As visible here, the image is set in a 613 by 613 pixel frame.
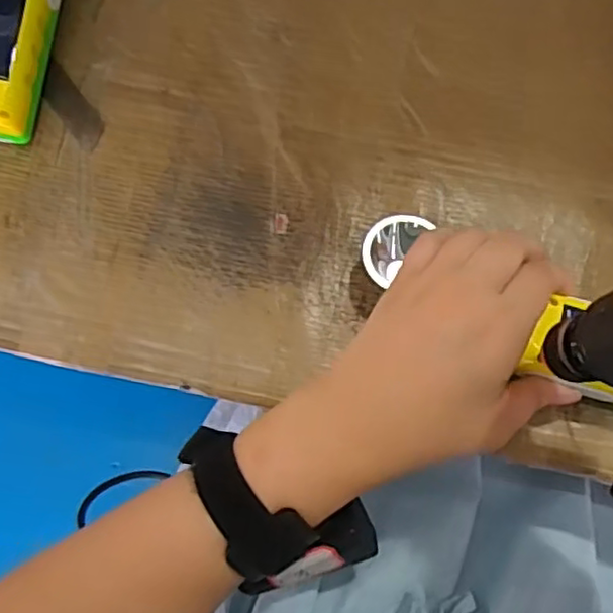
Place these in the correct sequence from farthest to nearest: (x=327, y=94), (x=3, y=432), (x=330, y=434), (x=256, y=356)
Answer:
(x=3, y=432)
(x=327, y=94)
(x=256, y=356)
(x=330, y=434)

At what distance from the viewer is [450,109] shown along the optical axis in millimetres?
388

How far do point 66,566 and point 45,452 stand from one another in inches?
58.09

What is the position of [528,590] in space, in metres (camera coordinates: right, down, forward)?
(0.124, 0.158, 0.369)

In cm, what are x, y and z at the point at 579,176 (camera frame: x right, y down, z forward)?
(15.5, -7.4, 37.5)

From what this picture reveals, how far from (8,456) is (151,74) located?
1434mm

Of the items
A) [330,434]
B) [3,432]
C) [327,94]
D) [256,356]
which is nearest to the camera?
[330,434]

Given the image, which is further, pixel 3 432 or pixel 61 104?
pixel 3 432

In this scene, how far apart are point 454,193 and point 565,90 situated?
0.09m

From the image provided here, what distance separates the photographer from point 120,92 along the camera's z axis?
1.286 feet

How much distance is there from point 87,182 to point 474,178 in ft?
0.72

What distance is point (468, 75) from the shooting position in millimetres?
393

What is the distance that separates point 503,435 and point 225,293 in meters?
0.16

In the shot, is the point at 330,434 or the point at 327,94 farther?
the point at 327,94

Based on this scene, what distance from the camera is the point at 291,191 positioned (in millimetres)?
373

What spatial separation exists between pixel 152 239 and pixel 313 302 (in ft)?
0.32

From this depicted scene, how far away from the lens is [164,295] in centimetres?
36.0

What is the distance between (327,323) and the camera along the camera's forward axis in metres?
0.36

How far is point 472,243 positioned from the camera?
12.25 inches

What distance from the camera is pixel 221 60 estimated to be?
15.58 inches

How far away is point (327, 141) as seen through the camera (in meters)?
0.38

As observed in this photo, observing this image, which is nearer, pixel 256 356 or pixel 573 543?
pixel 256 356

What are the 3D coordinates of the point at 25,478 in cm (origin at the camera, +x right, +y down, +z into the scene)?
(-69.3, 42.3, 164.9)
